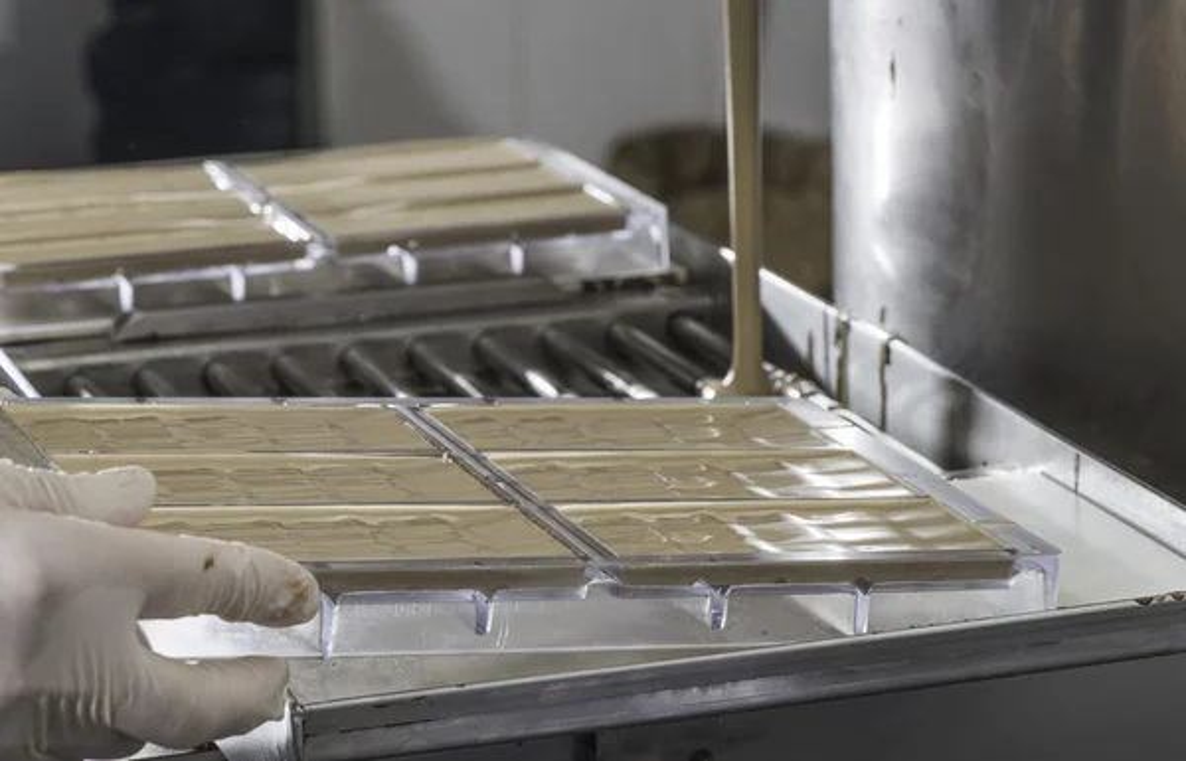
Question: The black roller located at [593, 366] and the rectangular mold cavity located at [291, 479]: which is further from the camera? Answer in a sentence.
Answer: The black roller lies farther out.

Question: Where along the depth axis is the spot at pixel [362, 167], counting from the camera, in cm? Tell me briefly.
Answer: Looks like 123.8 cm.

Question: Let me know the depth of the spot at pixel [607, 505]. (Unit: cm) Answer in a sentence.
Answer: I'd estimate 86.5 cm.

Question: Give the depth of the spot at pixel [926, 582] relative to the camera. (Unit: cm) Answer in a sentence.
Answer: It's 83.5 cm away.

